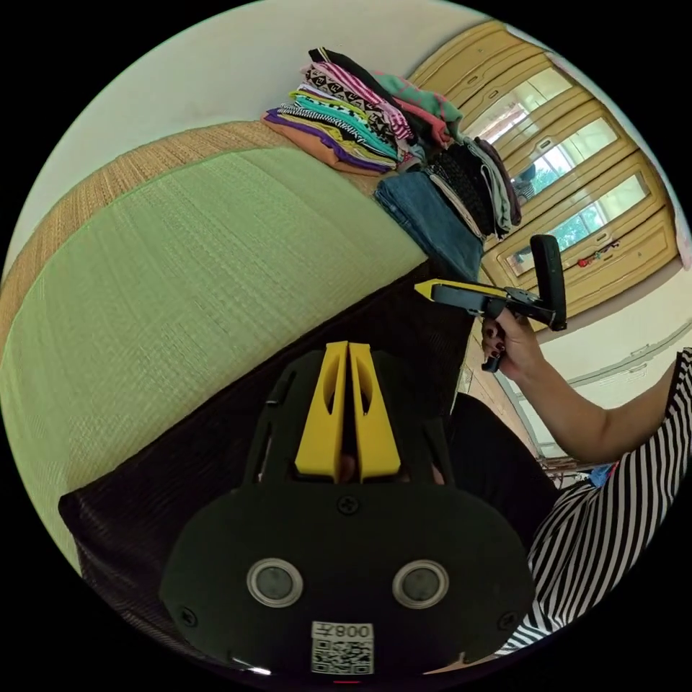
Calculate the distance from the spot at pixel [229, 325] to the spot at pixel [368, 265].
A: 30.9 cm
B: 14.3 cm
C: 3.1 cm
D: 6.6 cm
A
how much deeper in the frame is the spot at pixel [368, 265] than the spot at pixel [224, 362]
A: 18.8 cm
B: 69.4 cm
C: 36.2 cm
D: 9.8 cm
A
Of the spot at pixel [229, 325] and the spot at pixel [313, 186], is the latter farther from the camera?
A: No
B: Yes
B
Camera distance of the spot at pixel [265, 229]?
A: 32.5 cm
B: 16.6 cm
A
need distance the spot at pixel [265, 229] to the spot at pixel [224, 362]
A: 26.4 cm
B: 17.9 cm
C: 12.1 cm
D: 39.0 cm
A
